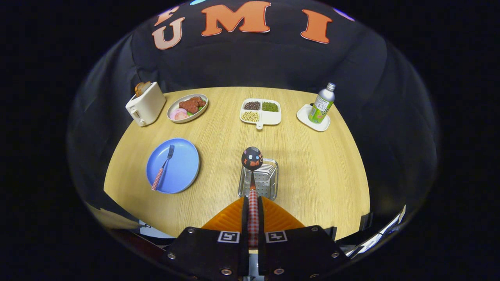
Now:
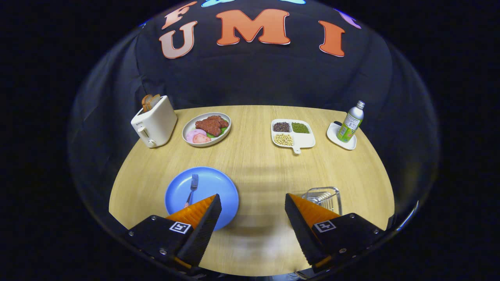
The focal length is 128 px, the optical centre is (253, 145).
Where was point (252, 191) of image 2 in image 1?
[214, 159]
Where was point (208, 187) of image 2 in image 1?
[180, 155]
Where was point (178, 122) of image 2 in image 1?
[166, 103]
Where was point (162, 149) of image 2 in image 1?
[151, 127]
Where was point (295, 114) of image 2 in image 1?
[271, 95]
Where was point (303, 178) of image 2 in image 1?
[261, 151]
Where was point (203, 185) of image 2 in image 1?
[176, 154]
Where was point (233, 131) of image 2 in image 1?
[209, 109]
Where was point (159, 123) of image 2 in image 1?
[149, 106]
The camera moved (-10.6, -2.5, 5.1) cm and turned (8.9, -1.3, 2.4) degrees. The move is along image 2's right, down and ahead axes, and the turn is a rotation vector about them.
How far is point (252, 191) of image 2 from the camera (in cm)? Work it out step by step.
Same point in image 1: (214, 159)
Lens distortion: too large to triangulate
Depth: about 30.9 cm
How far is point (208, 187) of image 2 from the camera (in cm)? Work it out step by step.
Same point in image 1: (180, 155)
Lens distortion: too large to triangulate
Depth: about 31.0 cm
